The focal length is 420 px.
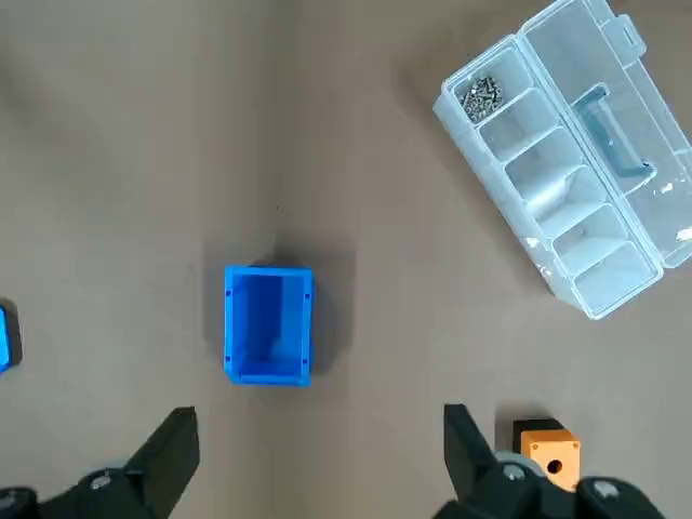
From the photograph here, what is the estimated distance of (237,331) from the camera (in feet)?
1.855

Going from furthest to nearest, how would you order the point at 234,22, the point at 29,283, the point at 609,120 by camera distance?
the point at 29,283, the point at 234,22, the point at 609,120

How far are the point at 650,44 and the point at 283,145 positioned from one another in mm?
530

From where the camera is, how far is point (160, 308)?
62.3cm

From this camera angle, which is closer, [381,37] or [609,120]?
[609,120]

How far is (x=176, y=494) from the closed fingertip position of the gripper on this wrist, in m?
0.056

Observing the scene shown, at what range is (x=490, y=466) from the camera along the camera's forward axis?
0.101 metres

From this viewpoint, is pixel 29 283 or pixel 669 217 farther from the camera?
pixel 29 283

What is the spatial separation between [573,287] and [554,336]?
137 millimetres

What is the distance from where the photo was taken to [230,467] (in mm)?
655

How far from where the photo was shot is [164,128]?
589 mm

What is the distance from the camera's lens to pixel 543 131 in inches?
20.54

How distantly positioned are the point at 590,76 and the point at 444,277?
333mm

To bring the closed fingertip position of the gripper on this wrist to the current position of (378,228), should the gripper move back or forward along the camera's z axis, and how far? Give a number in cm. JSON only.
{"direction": "forward", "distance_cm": 45.4}

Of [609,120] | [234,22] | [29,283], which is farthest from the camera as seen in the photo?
[29,283]

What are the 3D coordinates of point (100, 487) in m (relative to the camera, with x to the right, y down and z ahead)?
(-0.056, 0.051, 0.094)

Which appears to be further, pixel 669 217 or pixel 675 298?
pixel 675 298

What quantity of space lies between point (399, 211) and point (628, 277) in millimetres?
312

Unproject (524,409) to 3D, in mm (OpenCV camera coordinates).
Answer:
(275, 229, 645)

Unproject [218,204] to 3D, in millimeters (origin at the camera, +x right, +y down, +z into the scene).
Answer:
(-185, -82, 604)

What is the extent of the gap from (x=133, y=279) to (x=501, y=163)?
1.760 ft

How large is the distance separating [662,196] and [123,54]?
75.1cm

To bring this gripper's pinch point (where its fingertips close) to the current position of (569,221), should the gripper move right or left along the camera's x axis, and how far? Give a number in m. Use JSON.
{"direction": "right", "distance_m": 0.291}

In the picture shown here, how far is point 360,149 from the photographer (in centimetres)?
59.4

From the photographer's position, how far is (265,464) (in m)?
0.654

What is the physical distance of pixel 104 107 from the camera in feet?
1.922

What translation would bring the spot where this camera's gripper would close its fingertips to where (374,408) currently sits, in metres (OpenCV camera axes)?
(0.050, 0.171, 0.488)
